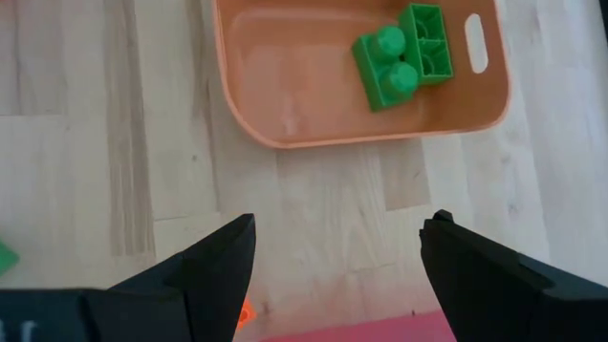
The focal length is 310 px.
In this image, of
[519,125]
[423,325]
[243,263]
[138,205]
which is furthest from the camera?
[519,125]

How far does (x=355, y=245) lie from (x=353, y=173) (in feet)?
0.197

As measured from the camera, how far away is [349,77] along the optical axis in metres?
0.271

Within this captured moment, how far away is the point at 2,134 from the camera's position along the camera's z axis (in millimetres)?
196

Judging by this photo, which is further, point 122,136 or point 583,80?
point 583,80

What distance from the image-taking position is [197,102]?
0.233 metres

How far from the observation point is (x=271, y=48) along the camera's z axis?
253mm

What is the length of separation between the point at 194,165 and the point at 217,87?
6.3 centimetres

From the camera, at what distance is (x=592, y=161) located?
1.158 ft

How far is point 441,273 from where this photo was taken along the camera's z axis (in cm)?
9.0

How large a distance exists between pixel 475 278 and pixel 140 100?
0.230 meters

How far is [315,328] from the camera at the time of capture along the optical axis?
0.787ft

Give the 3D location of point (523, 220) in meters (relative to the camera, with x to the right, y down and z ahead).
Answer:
(0.225, 0.050, 0.314)

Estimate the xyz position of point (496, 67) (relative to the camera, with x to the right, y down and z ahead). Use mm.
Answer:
(142, -77, 227)

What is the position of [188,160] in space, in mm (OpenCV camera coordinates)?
(-84, -7, 227)

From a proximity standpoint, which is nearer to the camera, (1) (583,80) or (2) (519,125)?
(2) (519,125)

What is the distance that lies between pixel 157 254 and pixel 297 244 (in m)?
0.101

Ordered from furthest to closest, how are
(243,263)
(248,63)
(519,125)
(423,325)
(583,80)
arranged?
(583,80) > (519,125) > (423,325) > (248,63) > (243,263)

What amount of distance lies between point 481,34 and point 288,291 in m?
0.263

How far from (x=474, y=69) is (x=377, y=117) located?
90 mm

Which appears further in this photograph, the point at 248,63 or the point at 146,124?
the point at 248,63

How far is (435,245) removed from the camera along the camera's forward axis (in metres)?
0.092

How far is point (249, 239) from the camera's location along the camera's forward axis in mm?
97
